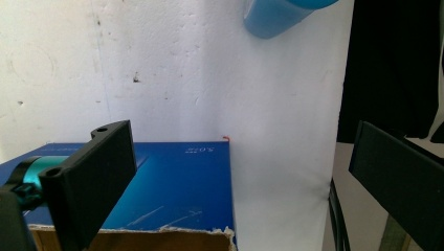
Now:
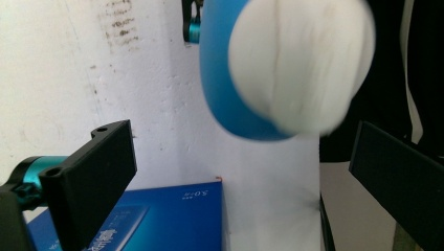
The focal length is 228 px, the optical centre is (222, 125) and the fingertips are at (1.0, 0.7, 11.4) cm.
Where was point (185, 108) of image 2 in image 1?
[199, 53]
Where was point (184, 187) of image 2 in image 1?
[188, 143]
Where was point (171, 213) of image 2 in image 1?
[173, 163]
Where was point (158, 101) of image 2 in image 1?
[169, 42]
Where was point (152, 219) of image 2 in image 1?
[151, 167]
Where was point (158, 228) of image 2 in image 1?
[158, 174]
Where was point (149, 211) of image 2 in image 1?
[148, 160]
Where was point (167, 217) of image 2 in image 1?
[168, 166]
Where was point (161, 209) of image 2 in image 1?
[162, 160]
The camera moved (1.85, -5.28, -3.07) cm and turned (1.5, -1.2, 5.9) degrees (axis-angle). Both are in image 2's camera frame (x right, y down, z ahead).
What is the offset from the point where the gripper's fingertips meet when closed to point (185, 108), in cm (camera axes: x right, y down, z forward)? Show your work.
In image 1: (199, 53)
Lens distortion: small
Corrected for the turn = (199, 53) rotated by (-1.5, 1.2, -5.9) degrees = (197, 62)
Disparity in y = 62 - 108 = -46 px
Pixels from centre = 62 - 125 = -63 px
Depth = (focal length * move down - pixels from centre * move ahead) / disparity = (228 * (-5.28) - (-63) * (-3.07)) / (-46) = (-1203.84 - 193.41) / (-46) = -1397.25 / (-46) = 30.4 cm
Right of the camera = (x - centre x) * depth / focal length = (185 - 222) * 30.4 / 228 = -4.9 cm
Down from the camera = (y - centre y) * depth / focal length = (108 - 125) * 30.4 / 228 = -2.3 cm
Offset = (right, down, depth) - fingertips = (-4.9, -2.3, 30.4) - (1.0, 0.7, 11.4) = (-5.9, -3.0, 19.0) cm
Between the fingers? no
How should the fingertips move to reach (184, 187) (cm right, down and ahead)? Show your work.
In image 1: (188, 143)
Lens distortion: small
Corrected for the turn = (188, 143) rotated by (-1.5, 1.2, -5.9) degrees = (195, 152)
Disparity in y = 152 - 187 = -35 px
Pixels from centre = 152 - 125 = 27 px
Depth = (focal length * move down - pixels from centre * move ahead) / disparity = (228 * (-5.28) - 27 * (-3.07)) / (-35) = (-1203.84 - (-82.89)) / (-35) = -1120.95 / (-35) = 32.0 cm
Right of the camera = (x - centre x) * depth / focal length = (184 - 222) * 32.0 / 228 = -5.3 cm
Down from the camera = (y - centre y) * depth / focal length = (187 - 125) * 32.0 / 228 = 8.7 cm
Offset = (right, down, depth) - fingertips = (-5.3, 8.7, 32.0) - (1.0, 0.7, 11.4) = (-6.3, 8.0, 20.6) cm
Between the fingers? no
